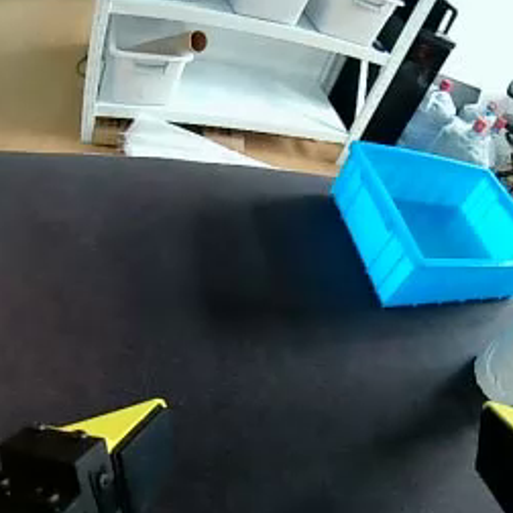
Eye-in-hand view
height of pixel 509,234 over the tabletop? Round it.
approx. 5 cm
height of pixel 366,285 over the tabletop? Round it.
approx. 0 cm
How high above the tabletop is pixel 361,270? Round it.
approx. 0 cm
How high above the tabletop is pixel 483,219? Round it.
approx. 3 cm
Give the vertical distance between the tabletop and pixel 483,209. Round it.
approx. 4 cm
